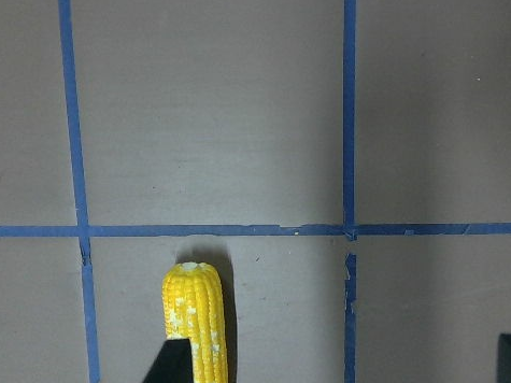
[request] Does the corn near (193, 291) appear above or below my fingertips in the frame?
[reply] Above
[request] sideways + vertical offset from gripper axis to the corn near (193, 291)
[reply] 10.3 centimeters left, 6.8 centimeters down
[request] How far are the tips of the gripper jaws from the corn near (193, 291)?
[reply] Around 26.8 centimeters
